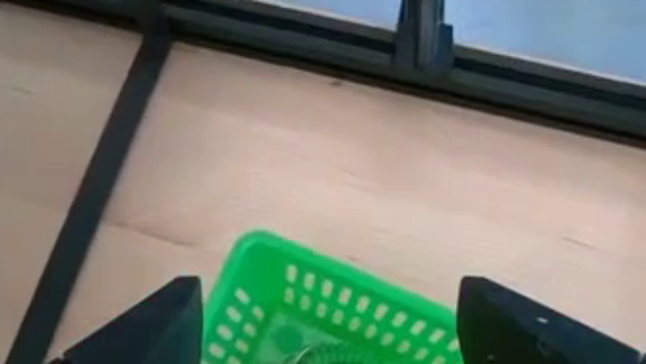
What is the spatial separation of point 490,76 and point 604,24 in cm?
119.9

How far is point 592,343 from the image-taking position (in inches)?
3.21

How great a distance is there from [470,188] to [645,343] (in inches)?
3.76

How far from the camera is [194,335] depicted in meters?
0.09

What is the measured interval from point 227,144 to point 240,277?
3.70 inches

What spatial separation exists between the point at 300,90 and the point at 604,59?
3.866ft

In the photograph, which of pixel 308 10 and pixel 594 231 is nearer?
pixel 594 231

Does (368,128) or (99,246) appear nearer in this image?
(99,246)

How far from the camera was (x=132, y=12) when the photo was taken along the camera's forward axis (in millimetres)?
306

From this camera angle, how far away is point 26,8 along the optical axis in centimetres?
32.4

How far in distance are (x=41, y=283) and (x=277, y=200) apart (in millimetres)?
111

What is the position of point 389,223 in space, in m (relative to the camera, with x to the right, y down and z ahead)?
(0.029, 0.019, 0.285)

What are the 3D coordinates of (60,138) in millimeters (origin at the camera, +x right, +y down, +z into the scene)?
(-127, -21, 297)

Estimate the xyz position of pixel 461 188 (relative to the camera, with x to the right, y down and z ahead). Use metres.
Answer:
(0.062, 0.003, 0.292)

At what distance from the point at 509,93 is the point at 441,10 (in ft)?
0.16

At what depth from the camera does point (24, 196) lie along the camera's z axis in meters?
0.28

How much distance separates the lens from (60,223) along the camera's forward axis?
281mm

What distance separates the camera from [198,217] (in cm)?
28.3

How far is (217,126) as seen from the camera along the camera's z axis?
0.30 metres

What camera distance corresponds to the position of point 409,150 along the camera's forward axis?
29.8 centimetres
